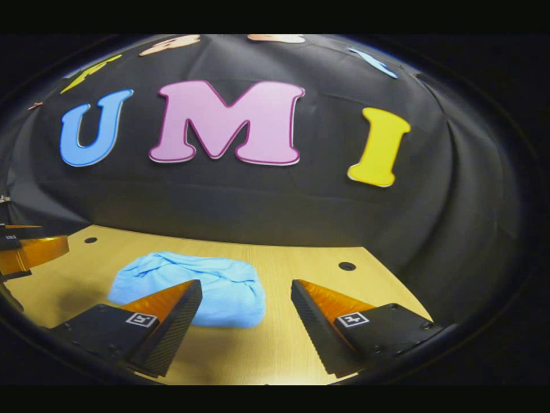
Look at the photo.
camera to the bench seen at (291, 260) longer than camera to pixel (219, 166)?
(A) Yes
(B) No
A
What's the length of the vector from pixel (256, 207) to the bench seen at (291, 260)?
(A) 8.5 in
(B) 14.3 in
A
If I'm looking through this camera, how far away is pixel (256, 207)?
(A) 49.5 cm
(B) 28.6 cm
A
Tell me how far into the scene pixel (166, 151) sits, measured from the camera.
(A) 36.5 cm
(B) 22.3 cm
A
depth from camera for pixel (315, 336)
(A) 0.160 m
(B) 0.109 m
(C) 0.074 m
C
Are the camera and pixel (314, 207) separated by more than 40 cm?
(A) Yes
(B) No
A
